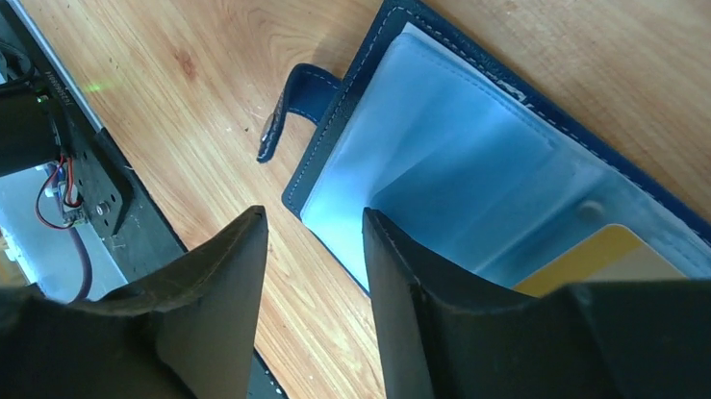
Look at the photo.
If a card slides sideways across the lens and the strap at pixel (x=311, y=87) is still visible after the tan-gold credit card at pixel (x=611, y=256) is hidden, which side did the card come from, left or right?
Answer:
right
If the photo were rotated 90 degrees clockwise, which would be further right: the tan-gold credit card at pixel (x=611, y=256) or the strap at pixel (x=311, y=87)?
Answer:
the strap
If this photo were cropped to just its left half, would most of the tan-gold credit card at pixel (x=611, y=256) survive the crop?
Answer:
no
